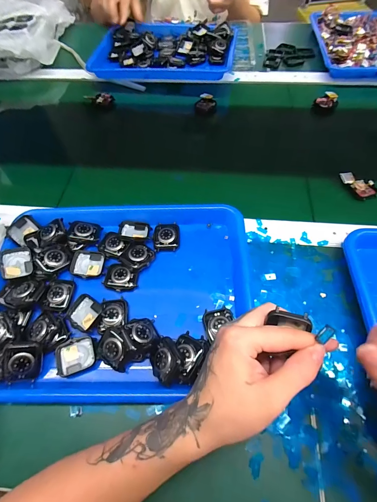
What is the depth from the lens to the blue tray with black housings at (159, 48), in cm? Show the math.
Edges: (92, 53), (234, 57)
True size parallel to the image plane ≈ 34.3 cm
Size in pixels = √((234 − 92)² + (57 − 53)²) = 142 px
Focal length ≈ 270 px
Distance from the camera = focal length × true size / size in pixels = 270 × 34.3 / 142 = 65.2 cm
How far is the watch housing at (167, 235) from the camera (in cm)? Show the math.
Edges: (166, 224), (166, 250)
True size parallel to the image plane ≈ 3.8 cm
Size in pixels = 250 − 224 = 26 px
Distance from the camera = focal length × true size / size in pixels = 270 × 3.8 / 26 = 39.5 cm
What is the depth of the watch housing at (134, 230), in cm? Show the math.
Edges: (119, 229), (149, 232)
True size parallel to the image plane ≈ 4.5 cm
Size in pixels = √((149 − 119)² + (232 − 229)²) = 30 px
Distance from the camera = focal length × true size / size in pixels = 270 × 4.5 / 30 = 40.5 cm
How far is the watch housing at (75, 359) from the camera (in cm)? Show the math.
Edges: (69, 339), (69, 377)
True size parallel to the image plane ≈ 4.4 cm
Size in pixels = 377 − 339 = 38 px
Distance from the camera = focal length × true size / size in pixels = 270 × 4.4 / 38 = 31.3 cm
